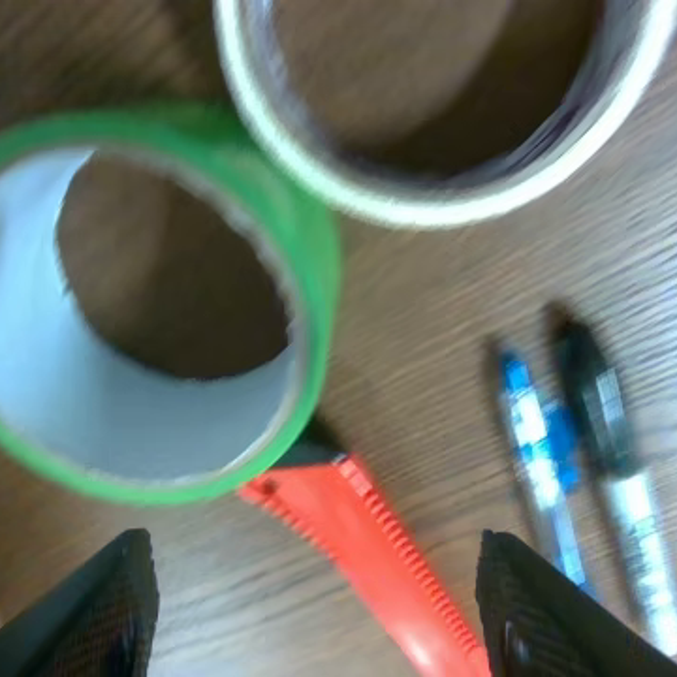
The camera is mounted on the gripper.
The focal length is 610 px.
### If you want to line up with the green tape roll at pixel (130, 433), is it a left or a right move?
Left.

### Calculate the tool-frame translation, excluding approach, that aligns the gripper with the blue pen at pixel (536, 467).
Right by 6.6 centimetres, then down by 4.2 centimetres.

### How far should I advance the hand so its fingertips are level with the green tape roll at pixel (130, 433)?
6.4 centimetres.

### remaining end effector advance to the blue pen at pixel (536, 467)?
8.1 centimetres.

